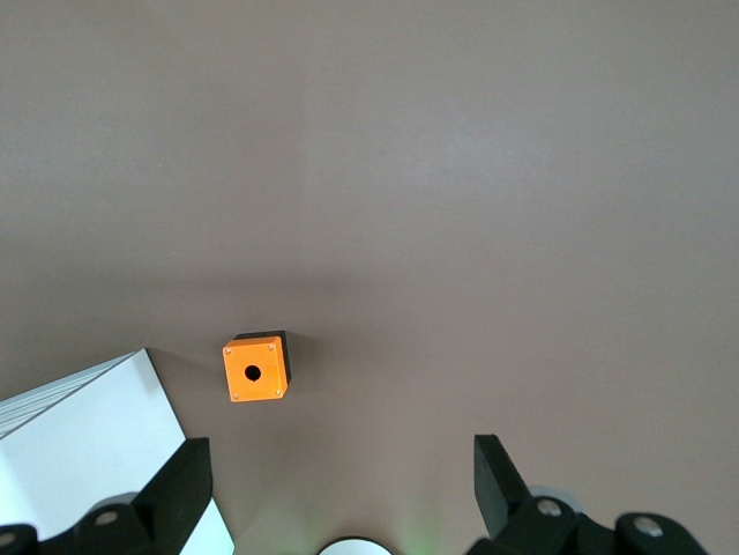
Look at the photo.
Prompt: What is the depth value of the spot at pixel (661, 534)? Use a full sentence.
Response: The distance from the camera to the spot at pixel (661, 534) is 9.1 centimeters.

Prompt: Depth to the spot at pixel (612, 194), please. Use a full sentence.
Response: The depth of the spot at pixel (612, 194) is 60.6 centimeters.

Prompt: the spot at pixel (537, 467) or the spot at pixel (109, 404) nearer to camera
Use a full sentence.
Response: The nearer to the camera, of the spot at pixel (537, 467) and the spot at pixel (109, 404), is the spot at pixel (109, 404).

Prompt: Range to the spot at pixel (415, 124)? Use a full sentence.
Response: The picture puts the spot at pixel (415, 124) at a depth of 59.8 centimeters.

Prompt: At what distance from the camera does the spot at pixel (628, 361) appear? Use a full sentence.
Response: Relative to the camera, the spot at pixel (628, 361) sits at a depth of 64.5 centimeters.

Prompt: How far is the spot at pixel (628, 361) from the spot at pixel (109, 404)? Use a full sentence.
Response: Going straight from the spot at pixel (628, 361) to the spot at pixel (109, 404) covers 70.3 centimeters.

